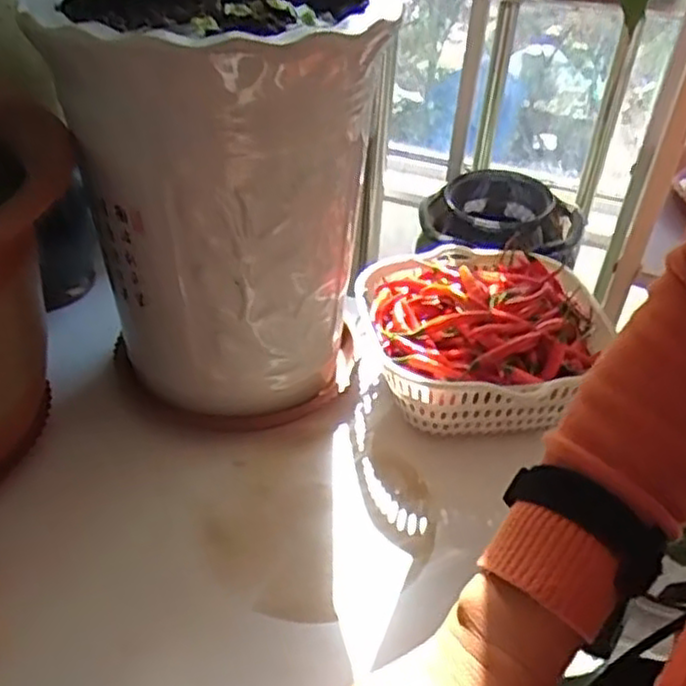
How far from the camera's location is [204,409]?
0.556 meters

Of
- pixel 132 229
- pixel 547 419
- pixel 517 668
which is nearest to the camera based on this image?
pixel 517 668

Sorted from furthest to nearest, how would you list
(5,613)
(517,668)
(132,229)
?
(132,229) → (5,613) → (517,668)

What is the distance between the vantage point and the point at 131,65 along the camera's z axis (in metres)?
0.381

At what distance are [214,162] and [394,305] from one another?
0.694 feet

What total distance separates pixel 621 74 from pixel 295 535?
574 millimetres

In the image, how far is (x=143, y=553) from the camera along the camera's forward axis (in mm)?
482

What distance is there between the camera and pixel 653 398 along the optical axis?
355mm

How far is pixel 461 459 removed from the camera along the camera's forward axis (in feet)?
1.850

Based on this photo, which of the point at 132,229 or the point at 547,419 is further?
the point at 547,419

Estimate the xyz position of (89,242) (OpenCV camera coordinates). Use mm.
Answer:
(-242, -96, 693)

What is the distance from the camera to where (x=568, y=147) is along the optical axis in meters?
0.900

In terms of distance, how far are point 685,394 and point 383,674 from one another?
0.649 feet

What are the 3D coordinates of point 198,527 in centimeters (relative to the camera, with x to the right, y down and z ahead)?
(-10.1, 12.9, 50.4)

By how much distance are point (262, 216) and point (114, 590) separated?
256mm

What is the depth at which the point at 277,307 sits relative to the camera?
519 mm

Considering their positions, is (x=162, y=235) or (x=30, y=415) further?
(x=30, y=415)

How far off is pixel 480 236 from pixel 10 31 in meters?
0.415

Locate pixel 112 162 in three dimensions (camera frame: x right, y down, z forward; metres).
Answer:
(-0.142, -0.111, 0.452)

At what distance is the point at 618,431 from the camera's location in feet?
1.180

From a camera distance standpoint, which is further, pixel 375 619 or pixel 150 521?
pixel 150 521

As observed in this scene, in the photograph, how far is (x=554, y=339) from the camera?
1.787 ft

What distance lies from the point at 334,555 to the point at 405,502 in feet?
0.231
